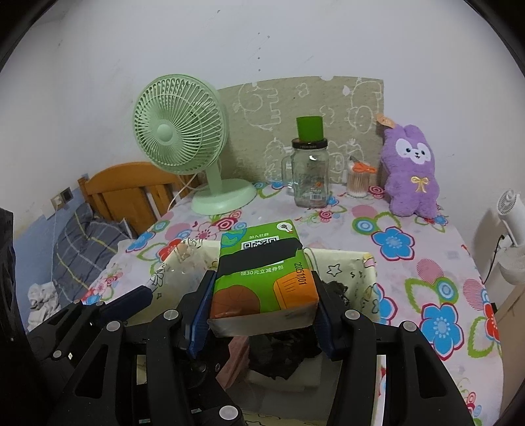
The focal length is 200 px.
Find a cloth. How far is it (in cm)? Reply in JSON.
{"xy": [429, 278], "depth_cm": 21.2}
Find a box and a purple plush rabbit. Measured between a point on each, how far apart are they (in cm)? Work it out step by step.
Box: pixel (265, 290), depth ~ 9.2 cm
Purple plush rabbit: pixel (407, 157), depth ~ 31.7 cm
Difference in the image plane ~ 34.2 cm
Depth difference = 31.7 - 9.2 = 22.5 cm
Straight-line distance = sqrt(difference in the image plane**2 + depth difference**2) = sqrt(34.2**2 + 22.5**2) = 40.9 cm
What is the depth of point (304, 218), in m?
0.391
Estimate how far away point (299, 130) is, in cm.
34.9
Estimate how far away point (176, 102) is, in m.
0.281
